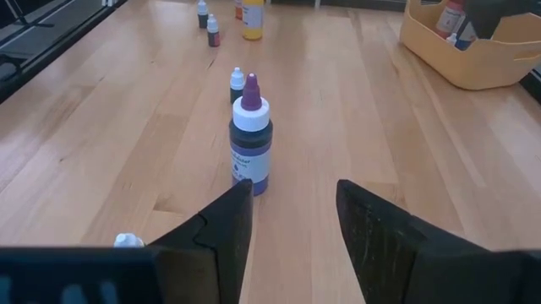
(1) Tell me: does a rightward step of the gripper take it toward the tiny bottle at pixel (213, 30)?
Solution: Nope.
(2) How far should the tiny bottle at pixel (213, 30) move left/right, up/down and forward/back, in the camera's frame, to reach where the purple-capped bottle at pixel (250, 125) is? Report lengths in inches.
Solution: 3 right; 7 down; 9 back
